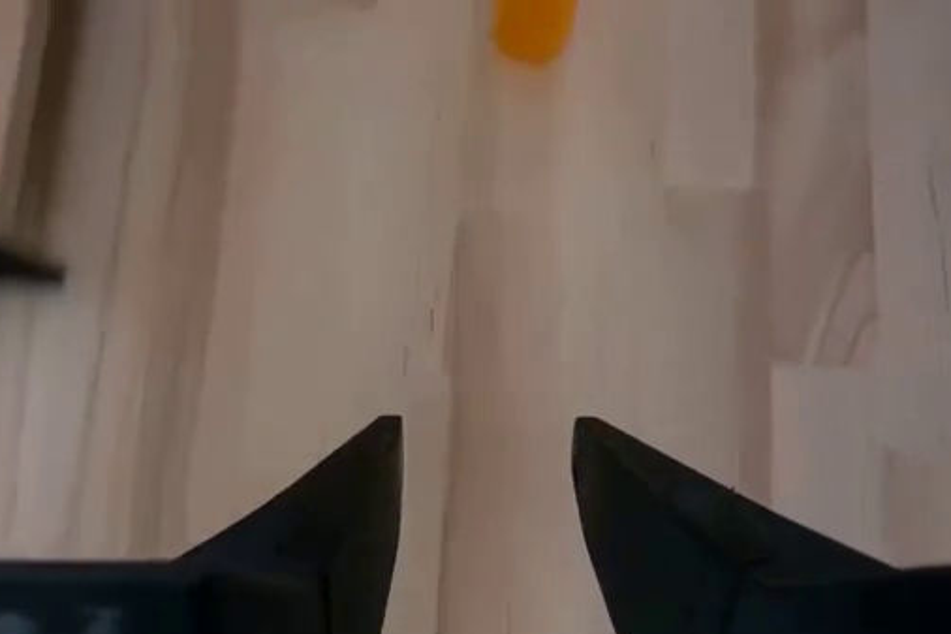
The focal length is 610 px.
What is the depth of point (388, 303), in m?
0.276
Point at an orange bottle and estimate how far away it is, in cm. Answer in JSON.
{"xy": [532, 31], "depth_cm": 27.1}
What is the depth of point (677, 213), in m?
0.275
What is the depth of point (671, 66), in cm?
28.4
